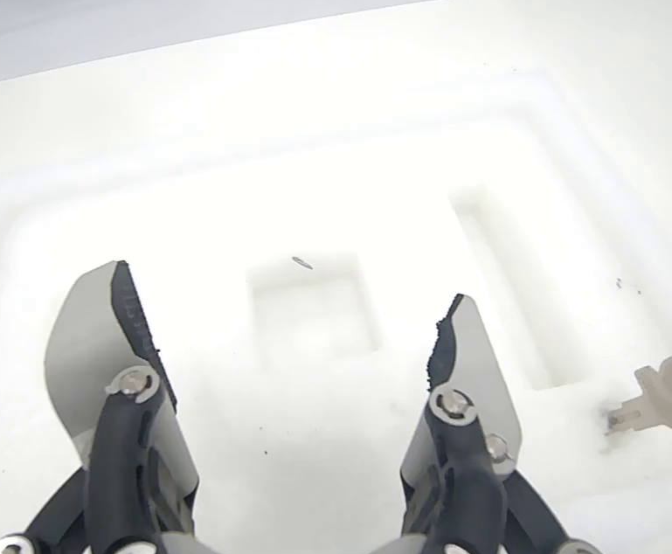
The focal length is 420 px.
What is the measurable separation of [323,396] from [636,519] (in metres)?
0.127

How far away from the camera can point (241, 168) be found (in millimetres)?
260

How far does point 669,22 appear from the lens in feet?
1.057

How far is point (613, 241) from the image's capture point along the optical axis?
219 mm

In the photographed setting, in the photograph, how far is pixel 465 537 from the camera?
6.7cm

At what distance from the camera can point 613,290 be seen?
205 mm

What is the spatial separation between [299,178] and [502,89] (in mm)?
148

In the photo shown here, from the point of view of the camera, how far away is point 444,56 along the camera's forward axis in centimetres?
30.6

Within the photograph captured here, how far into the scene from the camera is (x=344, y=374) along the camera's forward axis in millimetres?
189

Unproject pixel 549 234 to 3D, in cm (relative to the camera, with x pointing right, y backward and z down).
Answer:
(10.9, -22.2, -2.1)

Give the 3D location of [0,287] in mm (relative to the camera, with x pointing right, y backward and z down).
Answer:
(-194, -220, 6)

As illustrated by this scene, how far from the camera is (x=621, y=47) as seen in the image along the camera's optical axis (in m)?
0.306

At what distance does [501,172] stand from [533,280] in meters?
0.071

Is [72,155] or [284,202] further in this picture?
[72,155]

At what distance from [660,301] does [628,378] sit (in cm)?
4.5

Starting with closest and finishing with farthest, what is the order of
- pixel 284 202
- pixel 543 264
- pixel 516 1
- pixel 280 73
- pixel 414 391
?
pixel 414 391 → pixel 543 264 → pixel 284 202 → pixel 280 73 → pixel 516 1

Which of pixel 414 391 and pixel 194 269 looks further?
pixel 194 269
